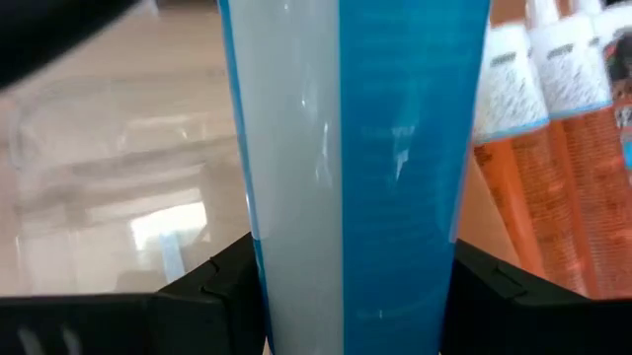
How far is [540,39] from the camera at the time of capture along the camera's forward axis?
18.8 centimetres

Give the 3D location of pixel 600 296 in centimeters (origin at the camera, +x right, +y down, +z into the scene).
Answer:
(16.5, 6.8, 18.4)

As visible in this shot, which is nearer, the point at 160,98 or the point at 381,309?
the point at 381,309

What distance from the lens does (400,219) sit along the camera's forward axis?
60mm

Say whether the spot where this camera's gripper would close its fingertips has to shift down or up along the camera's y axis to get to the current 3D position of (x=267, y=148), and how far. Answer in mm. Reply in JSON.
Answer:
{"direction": "up", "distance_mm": 25}

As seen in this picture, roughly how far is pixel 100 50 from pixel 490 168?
8.90 inches

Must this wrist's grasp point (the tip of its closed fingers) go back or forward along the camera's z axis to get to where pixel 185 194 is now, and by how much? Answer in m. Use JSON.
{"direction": "forward", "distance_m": 0.066}

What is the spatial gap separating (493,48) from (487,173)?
6.7 cm

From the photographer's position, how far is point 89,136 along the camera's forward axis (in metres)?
0.167

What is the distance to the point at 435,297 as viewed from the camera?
67mm

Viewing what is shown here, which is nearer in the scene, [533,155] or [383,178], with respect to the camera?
[383,178]

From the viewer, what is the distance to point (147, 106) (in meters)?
0.180

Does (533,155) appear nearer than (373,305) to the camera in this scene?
No

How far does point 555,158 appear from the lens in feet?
0.563

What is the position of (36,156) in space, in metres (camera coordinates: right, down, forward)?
(-0.141, -0.012, 0.158)

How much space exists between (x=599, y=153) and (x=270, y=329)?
0.218 meters

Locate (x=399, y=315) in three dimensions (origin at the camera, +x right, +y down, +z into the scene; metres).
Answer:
(0.017, 0.028, 0.067)

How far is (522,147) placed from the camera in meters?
0.166

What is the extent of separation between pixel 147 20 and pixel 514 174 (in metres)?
0.228

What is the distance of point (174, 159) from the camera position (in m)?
0.178

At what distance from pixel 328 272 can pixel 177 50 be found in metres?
0.184

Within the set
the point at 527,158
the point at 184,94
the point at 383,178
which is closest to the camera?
the point at 383,178

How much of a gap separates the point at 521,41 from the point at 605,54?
0.072 m

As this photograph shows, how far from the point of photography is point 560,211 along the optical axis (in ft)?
0.550

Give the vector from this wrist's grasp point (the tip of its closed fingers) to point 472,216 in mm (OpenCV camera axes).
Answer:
(77, 1, 71)

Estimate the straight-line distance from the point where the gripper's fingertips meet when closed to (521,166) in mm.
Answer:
115

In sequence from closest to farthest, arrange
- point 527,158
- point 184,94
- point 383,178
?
point 383,178, point 527,158, point 184,94
